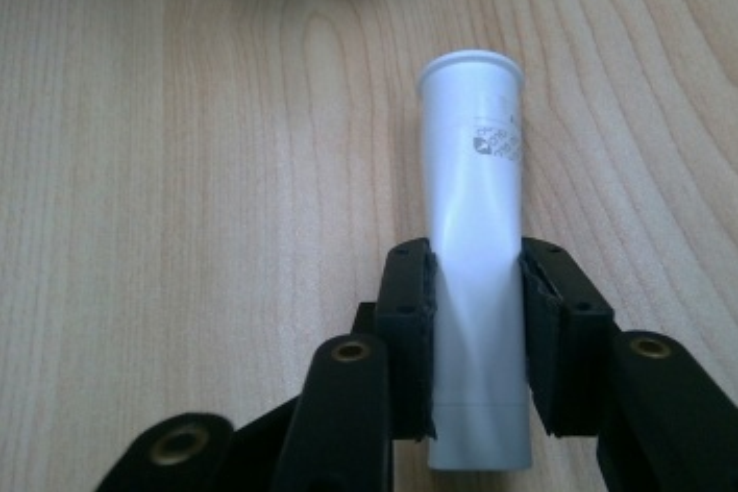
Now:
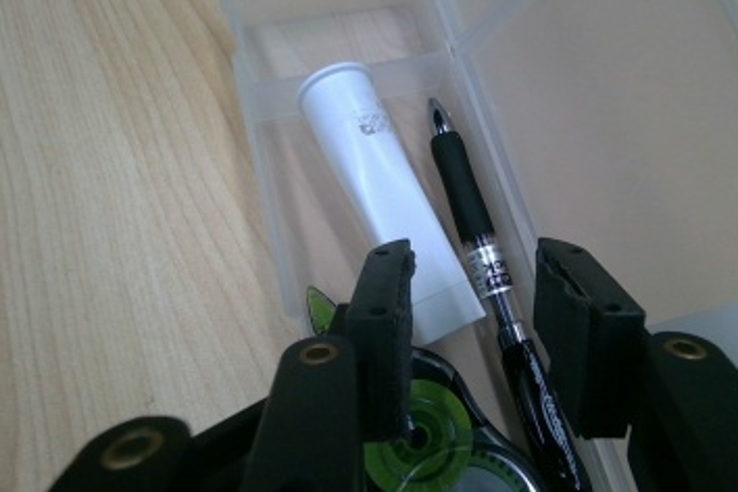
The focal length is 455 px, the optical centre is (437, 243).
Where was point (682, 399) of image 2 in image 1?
on the gripper
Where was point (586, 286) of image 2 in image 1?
on the gripper
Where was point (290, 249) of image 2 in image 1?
out of view
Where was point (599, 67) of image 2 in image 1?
out of view
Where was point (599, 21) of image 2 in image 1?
out of view
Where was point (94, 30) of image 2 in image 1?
out of view
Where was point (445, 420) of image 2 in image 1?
out of view
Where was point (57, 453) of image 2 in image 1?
out of view
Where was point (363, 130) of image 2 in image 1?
moved
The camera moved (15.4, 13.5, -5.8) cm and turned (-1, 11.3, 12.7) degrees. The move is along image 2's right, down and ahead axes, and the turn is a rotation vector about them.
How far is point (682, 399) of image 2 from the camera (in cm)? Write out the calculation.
Same point in image 1: it moves with the camera, so can't triangulate
Estimated depth ≈ 5.8 cm
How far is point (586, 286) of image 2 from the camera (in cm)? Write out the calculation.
Same point in image 1: it moves with the camera, so can't triangulate
Estimated depth ≈ 7.8 cm
